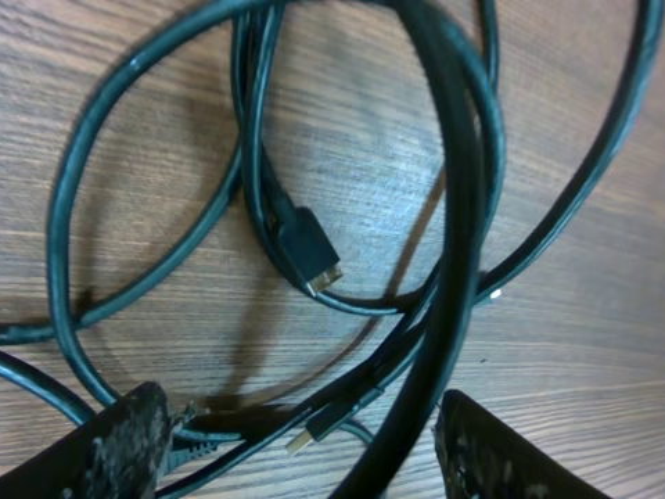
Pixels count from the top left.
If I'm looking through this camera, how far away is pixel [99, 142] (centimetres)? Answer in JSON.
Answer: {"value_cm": 12.2}
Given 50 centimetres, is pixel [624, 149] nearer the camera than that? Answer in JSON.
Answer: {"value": true}
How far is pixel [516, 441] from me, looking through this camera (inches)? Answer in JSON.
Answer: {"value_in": 2.8}
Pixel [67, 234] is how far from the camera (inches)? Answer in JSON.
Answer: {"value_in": 4.8}
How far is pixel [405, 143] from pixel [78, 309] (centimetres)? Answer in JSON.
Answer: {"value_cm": 12.8}
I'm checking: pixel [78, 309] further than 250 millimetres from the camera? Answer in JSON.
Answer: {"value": false}
